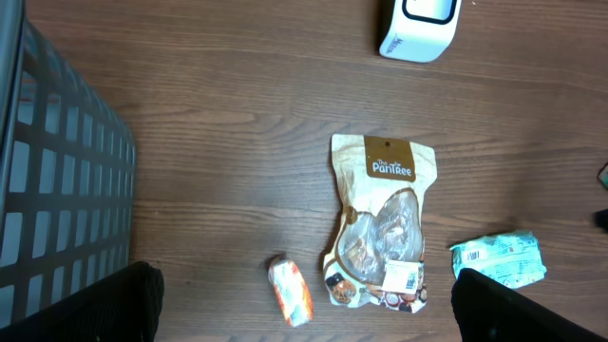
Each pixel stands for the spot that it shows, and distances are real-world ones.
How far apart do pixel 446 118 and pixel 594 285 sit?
1.125 feet

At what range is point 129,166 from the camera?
1.098ft

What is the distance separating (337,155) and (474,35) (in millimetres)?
300

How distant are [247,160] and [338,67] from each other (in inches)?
7.26

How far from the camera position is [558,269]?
0.461 metres

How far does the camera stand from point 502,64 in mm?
483

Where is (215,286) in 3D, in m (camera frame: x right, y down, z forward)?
(-0.113, 0.143, 0.384)

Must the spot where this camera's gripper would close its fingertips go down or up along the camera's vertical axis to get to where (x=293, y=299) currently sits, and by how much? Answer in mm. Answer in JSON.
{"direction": "down", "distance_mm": 111}

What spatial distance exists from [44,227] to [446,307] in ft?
1.501

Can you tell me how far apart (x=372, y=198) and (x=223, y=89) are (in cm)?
24.2

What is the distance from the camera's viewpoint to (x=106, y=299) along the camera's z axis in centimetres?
7.3

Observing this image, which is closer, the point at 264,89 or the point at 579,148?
the point at 264,89

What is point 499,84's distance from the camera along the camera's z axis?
0.478 m

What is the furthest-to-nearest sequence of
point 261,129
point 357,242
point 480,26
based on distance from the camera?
point 480,26, point 261,129, point 357,242

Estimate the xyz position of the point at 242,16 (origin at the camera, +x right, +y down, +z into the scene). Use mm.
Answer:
(-87, -216, 426)

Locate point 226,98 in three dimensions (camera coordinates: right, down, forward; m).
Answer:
(-0.105, -0.098, 0.411)

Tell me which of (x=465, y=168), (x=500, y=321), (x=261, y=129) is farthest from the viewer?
(x=465, y=168)

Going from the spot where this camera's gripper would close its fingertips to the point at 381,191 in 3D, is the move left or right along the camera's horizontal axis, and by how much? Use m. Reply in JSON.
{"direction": "right", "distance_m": 0.097}

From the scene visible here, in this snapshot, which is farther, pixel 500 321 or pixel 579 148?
pixel 579 148

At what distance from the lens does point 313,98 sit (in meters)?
0.429

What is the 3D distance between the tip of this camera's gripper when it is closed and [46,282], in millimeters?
174

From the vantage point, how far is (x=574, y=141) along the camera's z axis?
0.489 meters

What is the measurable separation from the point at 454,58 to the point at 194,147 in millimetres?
405

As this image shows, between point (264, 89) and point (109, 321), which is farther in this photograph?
point (264, 89)

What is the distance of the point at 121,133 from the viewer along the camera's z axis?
0.988ft

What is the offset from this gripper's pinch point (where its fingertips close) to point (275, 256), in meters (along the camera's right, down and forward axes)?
(-0.038, 0.075, 0.304)

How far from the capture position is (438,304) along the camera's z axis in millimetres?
426
